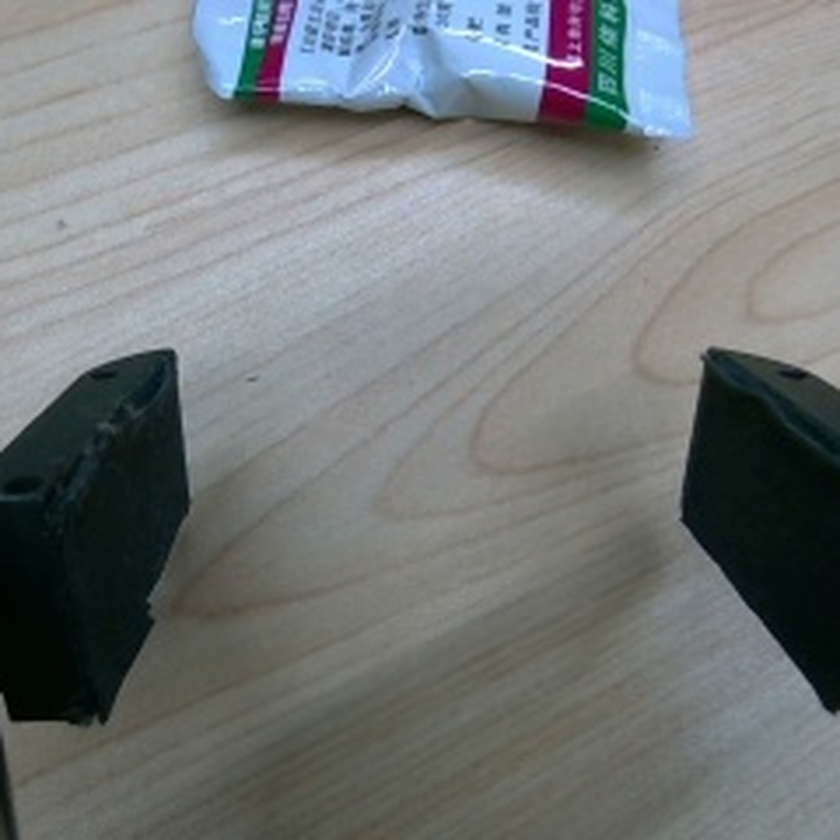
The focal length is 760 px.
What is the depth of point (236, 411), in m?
0.112
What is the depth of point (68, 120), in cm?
12.6
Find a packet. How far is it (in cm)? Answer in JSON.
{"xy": [449, 54], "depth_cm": 11.7}
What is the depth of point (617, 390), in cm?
11.6
